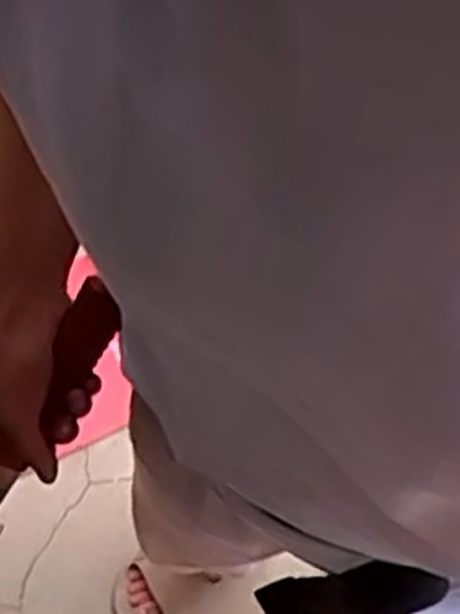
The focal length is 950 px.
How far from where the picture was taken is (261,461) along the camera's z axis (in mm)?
379

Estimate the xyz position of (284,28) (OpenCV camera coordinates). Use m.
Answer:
(0.011, -0.060, 0.224)

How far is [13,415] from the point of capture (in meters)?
0.546

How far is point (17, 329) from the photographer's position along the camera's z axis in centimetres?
53.4

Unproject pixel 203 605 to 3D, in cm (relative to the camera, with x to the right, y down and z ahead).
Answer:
(-3.7, 44.2, 137.4)

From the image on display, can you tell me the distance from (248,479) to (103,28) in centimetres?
21.9

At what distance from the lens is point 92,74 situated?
0.867ft

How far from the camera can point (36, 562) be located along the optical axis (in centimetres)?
137.3

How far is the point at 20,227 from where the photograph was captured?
1.720ft

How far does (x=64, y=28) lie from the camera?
0.269 metres

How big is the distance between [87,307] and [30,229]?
0.061 m

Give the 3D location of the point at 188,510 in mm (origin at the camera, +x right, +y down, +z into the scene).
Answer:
(-29, 146, 674)

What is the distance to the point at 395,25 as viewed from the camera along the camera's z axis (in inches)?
8.18

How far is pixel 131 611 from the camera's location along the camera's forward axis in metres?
1.345
